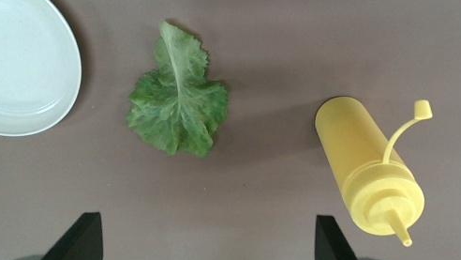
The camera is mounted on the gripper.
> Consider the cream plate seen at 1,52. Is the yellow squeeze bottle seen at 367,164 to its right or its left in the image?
right
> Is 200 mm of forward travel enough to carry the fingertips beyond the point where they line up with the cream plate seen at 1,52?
no
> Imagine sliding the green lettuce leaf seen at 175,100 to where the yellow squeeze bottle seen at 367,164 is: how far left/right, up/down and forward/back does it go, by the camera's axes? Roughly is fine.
right: 185 mm, down: 52 mm, back: 116 mm
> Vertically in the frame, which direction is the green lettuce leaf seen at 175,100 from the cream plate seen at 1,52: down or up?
down
